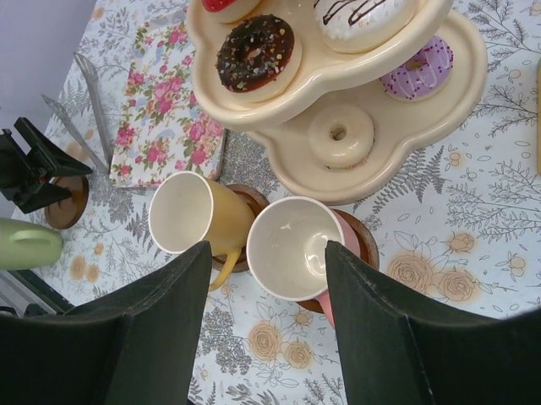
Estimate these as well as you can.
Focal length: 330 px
Distance (the three-tier stand at (376, 173), pixel (300, 342)) (centimeters) ... 19
Distance (the pink cup at (292, 249), pixel (131, 58)) (centimeters) ... 48
Distance (pixel (181, 205), pixel (175, 110)) (centimeters) ... 21
Distance (pixel (407, 383), pixel (248, 58)) (centimeters) ... 25
pixel (407, 383) depth estimate (centimeters) ... 6
proximity winner the three-tier stand at (376, 173) vs pixel (79, 180) ... three-tier stand at (376, 173)
